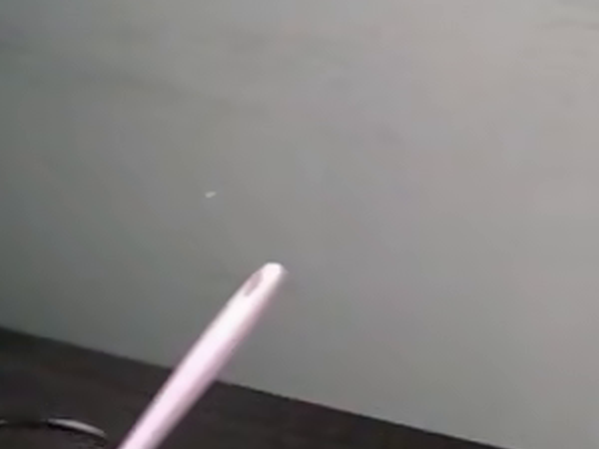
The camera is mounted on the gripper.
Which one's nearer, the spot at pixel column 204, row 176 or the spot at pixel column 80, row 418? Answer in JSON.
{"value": "spot at pixel column 80, row 418"}

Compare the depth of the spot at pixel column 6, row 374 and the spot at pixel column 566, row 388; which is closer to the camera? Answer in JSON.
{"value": "spot at pixel column 6, row 374"}

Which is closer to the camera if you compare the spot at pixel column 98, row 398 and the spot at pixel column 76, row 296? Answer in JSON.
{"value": "spot at pixel column 98, row 398"}

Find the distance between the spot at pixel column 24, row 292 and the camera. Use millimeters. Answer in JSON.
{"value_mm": 1015}

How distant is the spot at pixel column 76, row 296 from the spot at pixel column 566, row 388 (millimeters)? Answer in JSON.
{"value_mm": 582}

